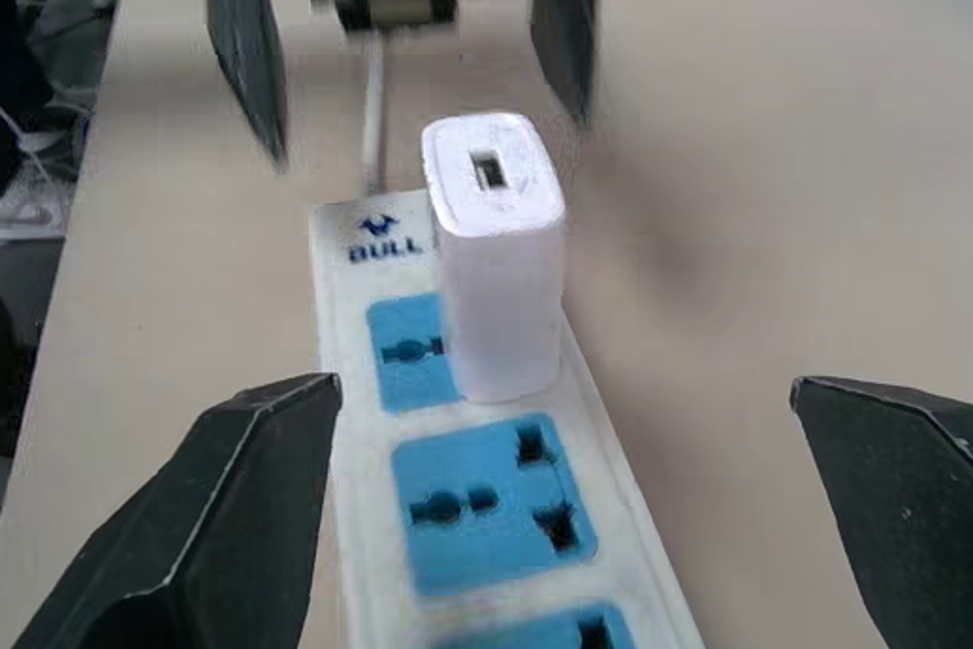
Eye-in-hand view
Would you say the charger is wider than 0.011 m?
yes
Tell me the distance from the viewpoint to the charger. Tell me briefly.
Along the camera's viewing axis, the charger is 0.138 m out.
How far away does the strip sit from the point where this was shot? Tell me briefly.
The strip has a depth from the camera of 0.145 m.
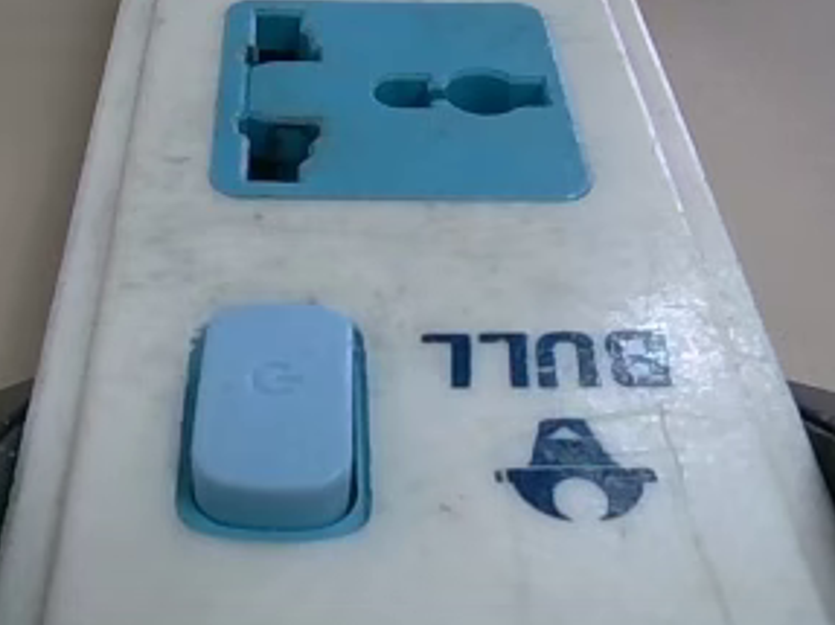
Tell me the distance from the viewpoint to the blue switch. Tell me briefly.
Along the camera's viewing axis, the blue switch is 0.078 m out.
